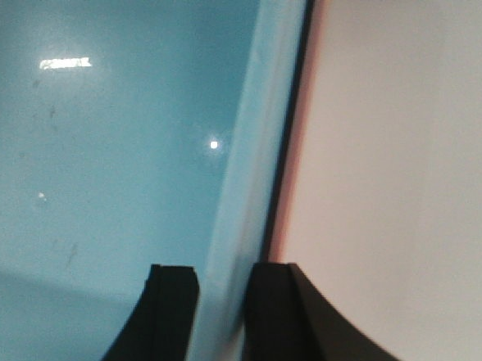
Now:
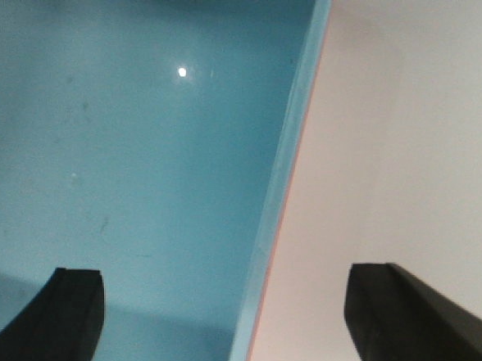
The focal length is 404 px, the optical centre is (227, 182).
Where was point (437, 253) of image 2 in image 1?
[480, 256]
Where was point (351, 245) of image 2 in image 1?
[374, 251]
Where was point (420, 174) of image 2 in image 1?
[453, 162]
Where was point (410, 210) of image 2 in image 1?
[443, 206]
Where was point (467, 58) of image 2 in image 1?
out of view
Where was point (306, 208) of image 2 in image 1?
[318, 210]
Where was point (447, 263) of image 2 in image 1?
out of view
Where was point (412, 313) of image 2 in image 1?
on the gripper
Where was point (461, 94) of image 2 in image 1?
out of view
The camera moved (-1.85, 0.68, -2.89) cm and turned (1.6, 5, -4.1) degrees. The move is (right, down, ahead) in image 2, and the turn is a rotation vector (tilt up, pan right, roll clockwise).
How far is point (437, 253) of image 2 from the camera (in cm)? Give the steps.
Same point in image 1: (480, 256)
Lens distortion: small
With the camera's turn undone = (480, 256) rotated by (-1.6, -5, 4.1) degrees = (429, 280)
Parallax in y = 280 - 253 = 27 px
Pixels from centre = 280 - 182 = 98 px
Depth = (focal length * move down - pixels from centre * move ahead) / parallax = (404 * 0.68 - 98 * (-2.89)) / 27 = (274.72 - (-283.22)) / 27 = 557.94 / 27 = 20.7 cm
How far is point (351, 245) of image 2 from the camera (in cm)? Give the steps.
Same point in image 1: (374, 251)
Lens distortion: small
With the camera's turn undone = (374, 251) rotated by (-1.6, -5, 4.1) degrees = (330, 270)
Parallax in y = 270 - 245 = 25 px
Pixels from centre = 270 - 182 = 88 px
Depth = (focal length * move down - pixels from centre * move ahead) / parallax = (404 * 0.68 - 88 * (-2.89)) / 25 = (274.72 - (-254.32)) / 25 = 529.04 / 25 = 21.2 cm
